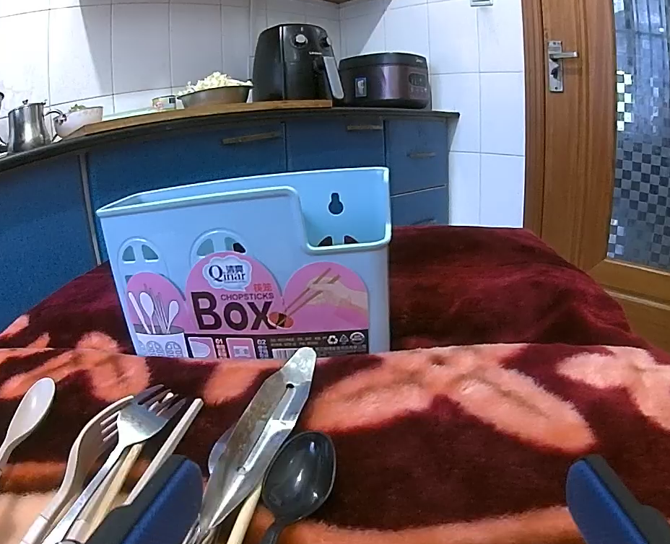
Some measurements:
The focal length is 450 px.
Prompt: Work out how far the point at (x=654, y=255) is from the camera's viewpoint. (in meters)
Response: 1.154 meters

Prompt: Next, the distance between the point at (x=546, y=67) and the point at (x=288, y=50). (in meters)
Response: 0.810 meters

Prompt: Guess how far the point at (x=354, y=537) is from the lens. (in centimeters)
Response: 13.5 centimeters

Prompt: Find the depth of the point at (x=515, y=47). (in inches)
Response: 50.0 inches

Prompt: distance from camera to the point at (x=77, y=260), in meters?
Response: 0.679 meters

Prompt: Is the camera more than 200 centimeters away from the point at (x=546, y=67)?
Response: No

